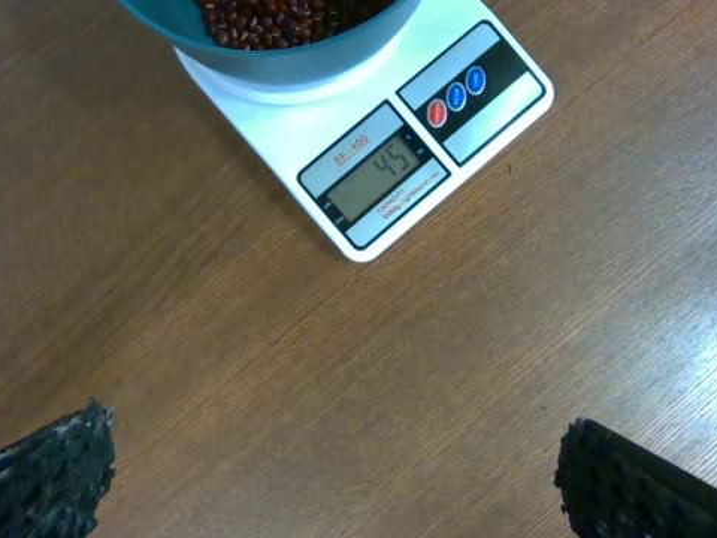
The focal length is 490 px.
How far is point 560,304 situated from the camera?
0.278m

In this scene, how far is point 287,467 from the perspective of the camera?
270 millimetres

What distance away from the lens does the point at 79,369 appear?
0.279 meters

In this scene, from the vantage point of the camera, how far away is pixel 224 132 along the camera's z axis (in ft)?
0.968

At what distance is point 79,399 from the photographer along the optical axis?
10.90 inches

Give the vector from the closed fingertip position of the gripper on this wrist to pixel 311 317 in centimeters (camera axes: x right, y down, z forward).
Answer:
(-2.4, -0.6, 18.5)

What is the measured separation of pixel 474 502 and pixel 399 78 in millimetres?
239

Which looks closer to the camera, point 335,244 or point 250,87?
point 250,87

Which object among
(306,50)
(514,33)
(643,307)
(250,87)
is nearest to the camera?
(306,50)

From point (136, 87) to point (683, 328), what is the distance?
13.99 inches

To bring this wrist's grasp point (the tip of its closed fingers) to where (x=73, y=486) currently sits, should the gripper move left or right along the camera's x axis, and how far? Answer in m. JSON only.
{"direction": "left", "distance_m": 0.045}

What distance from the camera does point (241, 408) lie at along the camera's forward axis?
0.901 ft

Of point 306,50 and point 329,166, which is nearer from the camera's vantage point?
point 306,50

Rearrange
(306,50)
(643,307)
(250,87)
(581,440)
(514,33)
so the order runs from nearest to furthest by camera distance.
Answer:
(581,440), (306,50), (250,87), (643,307), (514,33)

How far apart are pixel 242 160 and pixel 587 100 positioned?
0.210 meters

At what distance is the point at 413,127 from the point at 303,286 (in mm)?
109

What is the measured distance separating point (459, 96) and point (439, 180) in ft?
0.160

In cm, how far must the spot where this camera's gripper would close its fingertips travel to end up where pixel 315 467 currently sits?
19.2

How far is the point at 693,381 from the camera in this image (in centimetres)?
27.2

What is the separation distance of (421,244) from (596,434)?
19.9 centimetres

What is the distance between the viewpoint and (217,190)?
291 millimetres

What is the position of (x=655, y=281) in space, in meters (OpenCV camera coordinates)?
(0.168, 0.007, 0.279)

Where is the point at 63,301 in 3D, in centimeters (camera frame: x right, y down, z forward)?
(-17.7, 1.9, 28.4)

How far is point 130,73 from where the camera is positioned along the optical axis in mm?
301

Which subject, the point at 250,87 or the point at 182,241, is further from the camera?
the point at 182,241

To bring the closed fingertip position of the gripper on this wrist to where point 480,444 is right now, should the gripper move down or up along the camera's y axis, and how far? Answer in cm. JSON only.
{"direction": "down", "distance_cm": 6.3}

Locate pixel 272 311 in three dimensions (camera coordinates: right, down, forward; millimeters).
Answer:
(-50, 25, 281)
